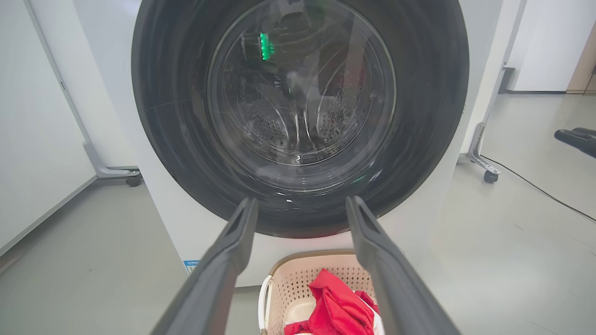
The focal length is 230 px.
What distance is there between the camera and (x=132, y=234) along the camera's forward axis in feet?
2.465

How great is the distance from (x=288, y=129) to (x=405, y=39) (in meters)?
0.226

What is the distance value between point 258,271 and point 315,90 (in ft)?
1.354

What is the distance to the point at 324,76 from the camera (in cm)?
37.5

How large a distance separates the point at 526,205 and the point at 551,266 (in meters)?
0.300

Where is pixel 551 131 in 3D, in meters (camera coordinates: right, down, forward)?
(1.710, -0.210, 1.464)

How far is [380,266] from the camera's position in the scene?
2.72 inches

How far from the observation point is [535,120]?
168.6cm

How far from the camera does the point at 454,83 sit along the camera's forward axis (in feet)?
0.974

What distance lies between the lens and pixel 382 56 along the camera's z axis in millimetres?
328

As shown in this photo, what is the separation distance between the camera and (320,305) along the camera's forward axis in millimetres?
430

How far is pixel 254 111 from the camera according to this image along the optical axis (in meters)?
0.402

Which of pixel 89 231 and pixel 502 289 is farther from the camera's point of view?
pixel 89 231

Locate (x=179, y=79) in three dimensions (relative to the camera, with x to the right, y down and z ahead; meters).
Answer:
(-0.171, -0.120, 0.326)

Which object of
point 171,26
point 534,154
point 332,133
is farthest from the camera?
point 534,154

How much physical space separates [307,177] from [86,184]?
1.043 m

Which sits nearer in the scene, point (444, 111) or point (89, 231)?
point (444, 111)

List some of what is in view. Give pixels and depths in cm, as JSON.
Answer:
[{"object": "washing machine door", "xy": [300, 89], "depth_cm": 38.8}, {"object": "wheeled metal frame leg", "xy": [484, 163], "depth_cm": 101.4}]
